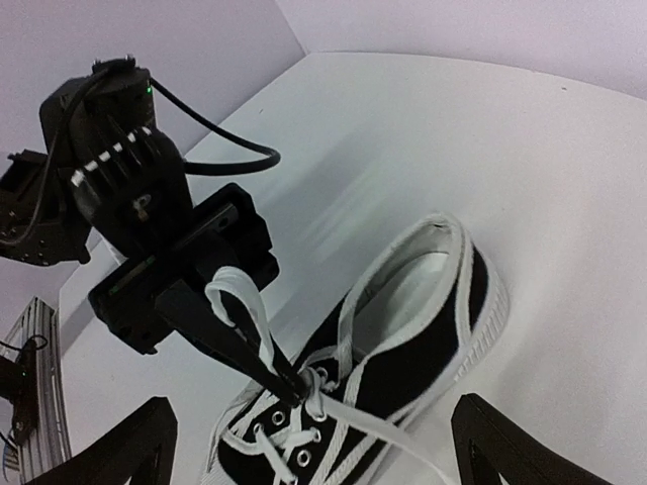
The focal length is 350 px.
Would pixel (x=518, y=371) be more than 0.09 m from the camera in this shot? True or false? True
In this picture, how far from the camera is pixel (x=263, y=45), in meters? 0.614 m
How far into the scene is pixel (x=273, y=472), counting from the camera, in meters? 0.159 m
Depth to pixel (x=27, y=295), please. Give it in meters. 0.514 m
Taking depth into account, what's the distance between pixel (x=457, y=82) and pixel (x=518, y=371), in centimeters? 34.1 cm
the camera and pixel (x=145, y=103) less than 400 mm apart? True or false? True
